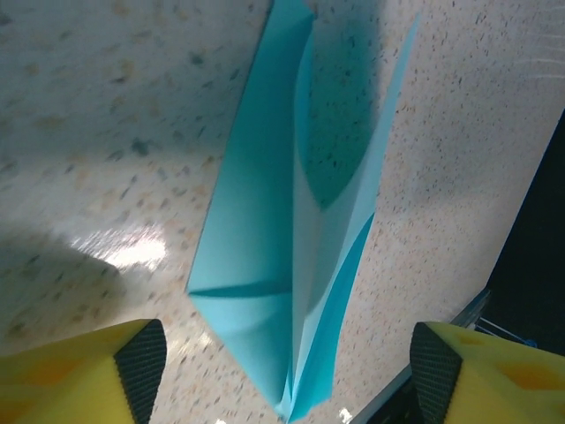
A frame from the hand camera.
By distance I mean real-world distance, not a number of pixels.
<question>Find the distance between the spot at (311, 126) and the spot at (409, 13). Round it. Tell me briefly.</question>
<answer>Somewhere around 0.07 metres.</answer>
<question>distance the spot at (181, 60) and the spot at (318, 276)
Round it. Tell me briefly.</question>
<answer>0.10 metres or so.</answer>
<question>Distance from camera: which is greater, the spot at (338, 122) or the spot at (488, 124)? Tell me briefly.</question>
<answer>the spot at (488, 124)</answer>
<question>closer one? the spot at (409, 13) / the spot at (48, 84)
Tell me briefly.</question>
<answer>Going with the spot at (48, 84).</answer>
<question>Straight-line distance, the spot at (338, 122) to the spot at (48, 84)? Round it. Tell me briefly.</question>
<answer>Roughly 0.10 metres.</answer>
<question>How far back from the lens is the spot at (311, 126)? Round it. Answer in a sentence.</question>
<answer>The camera is 0.13 metres from the spot at (311, 126).</answer>
